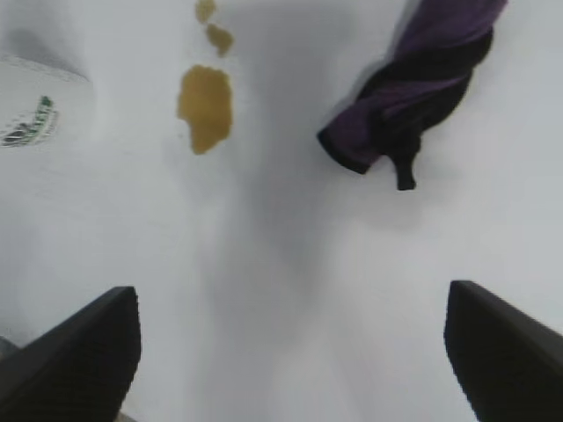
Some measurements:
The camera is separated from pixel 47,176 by 15.8 inches.
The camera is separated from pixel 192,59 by 13.1 inches.
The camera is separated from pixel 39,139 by 13.2 inches.
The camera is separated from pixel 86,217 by 15.0 inches.
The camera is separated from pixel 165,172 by 13.6 inches.
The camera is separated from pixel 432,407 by 10.5 inches.
